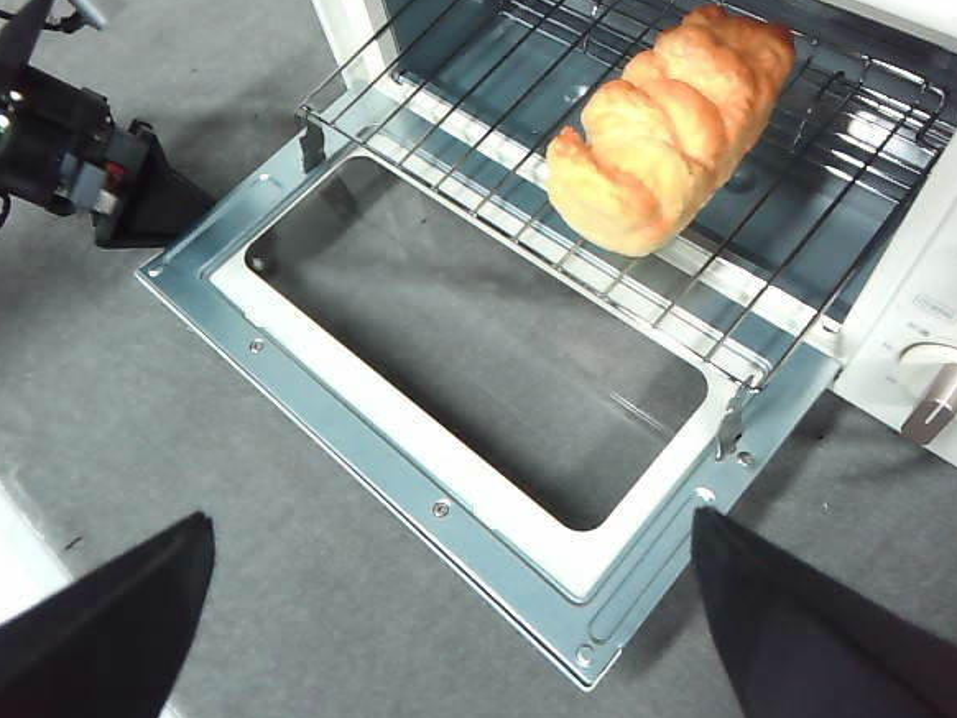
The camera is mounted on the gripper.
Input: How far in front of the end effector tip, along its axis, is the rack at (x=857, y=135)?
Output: 0.266 metres
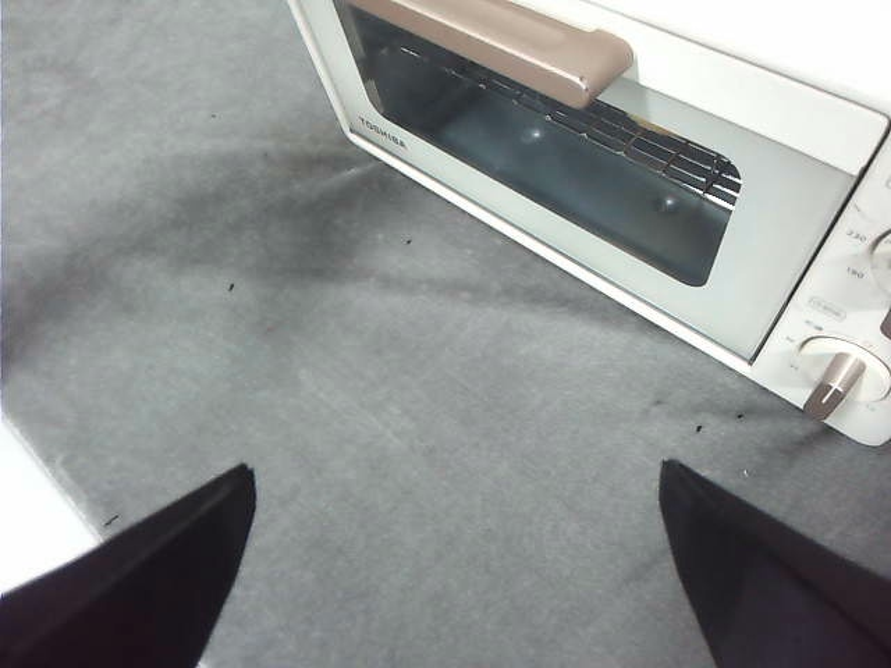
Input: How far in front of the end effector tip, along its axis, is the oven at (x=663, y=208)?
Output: 0.284 metres
